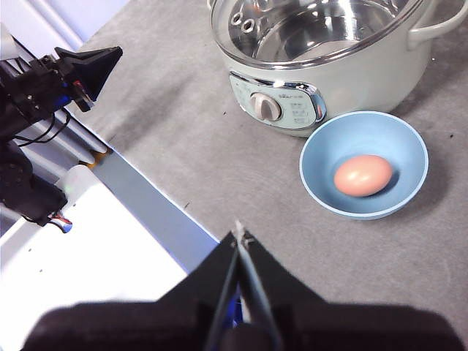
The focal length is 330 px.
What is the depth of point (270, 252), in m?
0.38
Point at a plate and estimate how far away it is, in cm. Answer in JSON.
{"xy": [322, 183], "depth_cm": 37.3}
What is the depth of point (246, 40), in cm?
41.1
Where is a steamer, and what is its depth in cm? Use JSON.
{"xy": [350, 80], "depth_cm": 32.1}
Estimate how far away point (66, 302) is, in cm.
44.9
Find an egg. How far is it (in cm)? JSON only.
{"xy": [362, 174], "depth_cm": 33.9}
